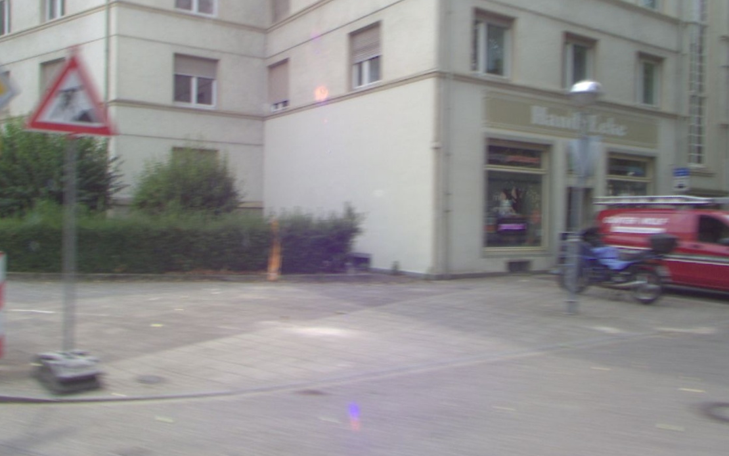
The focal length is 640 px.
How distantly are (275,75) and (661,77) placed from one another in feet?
42.3

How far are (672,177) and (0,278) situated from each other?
20583 millimetres

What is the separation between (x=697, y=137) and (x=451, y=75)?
12.0 metres

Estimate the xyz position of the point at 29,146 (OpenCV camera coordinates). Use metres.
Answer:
(-8.41, -1.95, 15.72)

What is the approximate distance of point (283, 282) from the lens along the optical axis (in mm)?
13517

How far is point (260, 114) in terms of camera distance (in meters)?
22.7

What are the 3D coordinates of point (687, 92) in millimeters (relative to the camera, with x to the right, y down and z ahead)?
(10742, -4351, 22034)

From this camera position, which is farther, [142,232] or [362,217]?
[362,217]

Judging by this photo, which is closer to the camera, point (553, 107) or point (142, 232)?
point (142, 232)

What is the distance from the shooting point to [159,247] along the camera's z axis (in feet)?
44.7

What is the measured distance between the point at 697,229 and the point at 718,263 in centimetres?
82

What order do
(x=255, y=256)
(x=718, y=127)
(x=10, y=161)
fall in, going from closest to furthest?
(x=255, y=256)
(x=10, y=161)
(x=718, y=127)

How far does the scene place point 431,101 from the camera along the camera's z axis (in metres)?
15.7

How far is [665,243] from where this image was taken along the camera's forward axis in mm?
11945

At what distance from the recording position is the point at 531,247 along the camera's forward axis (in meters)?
18.5

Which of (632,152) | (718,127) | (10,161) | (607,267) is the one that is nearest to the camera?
(607,267)

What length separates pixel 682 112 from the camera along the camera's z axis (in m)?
21.7

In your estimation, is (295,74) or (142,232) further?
(295,74)

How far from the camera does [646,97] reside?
2179 cm

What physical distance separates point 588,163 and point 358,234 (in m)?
5.64

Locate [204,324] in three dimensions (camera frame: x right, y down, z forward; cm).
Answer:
(-218, 126, 868)

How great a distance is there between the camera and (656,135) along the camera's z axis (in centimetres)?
2095

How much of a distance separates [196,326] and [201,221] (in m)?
5.49
